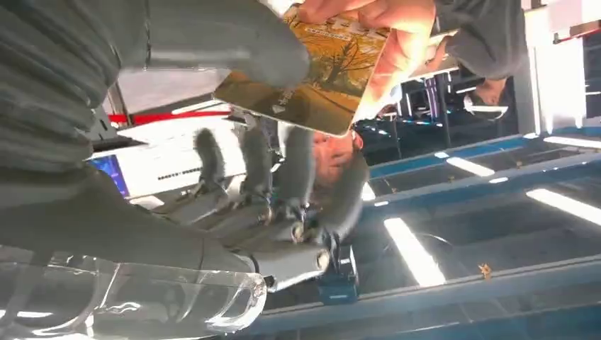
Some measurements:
Q: Need depth of point (418, 168) from the camera.
Options: 7 feet | 16 feet
A: 16 feet
Q: Need depth of point (541, 173) from the camera.
Options: 12 feet | 21 feet
A: 12 feet
Q: Need depth of point (153, 166) from the camera.
Options: 34 feet | 8 feet | 17 feet
A: 17 feet
Q: Need depth of point (424, 275) from the camera.
Options: 8 feet | 3 feet | 2 feet | 5 feet
A: 8 feet
